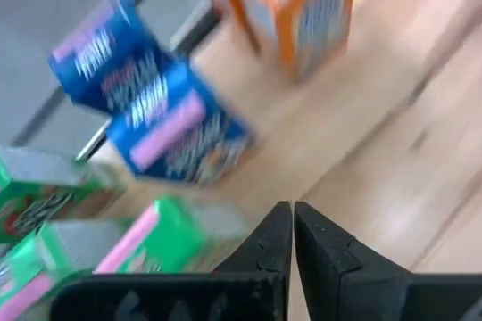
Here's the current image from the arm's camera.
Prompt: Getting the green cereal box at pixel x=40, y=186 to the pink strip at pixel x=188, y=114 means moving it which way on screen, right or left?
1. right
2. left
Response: 1. right

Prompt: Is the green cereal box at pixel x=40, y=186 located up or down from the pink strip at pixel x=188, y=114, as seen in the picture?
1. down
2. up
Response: 1. down

